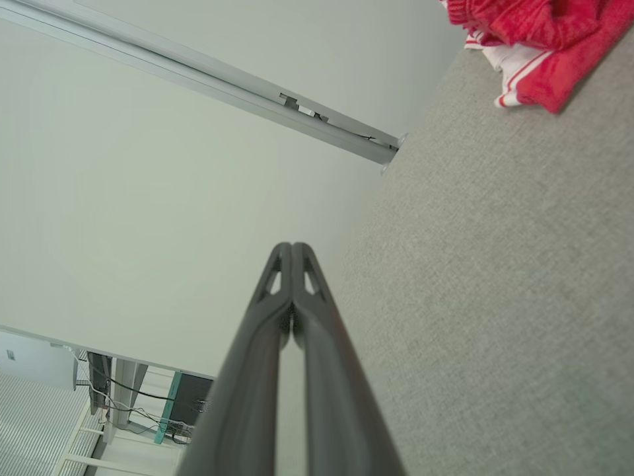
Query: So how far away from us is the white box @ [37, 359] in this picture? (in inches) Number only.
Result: 41.5
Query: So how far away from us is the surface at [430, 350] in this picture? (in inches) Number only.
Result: 8.7
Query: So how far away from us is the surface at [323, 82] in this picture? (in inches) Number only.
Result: 23.7
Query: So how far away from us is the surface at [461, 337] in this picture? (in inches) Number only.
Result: 7.9
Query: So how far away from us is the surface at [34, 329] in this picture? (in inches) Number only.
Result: 39.7
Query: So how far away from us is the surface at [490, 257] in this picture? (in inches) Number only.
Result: 7.9
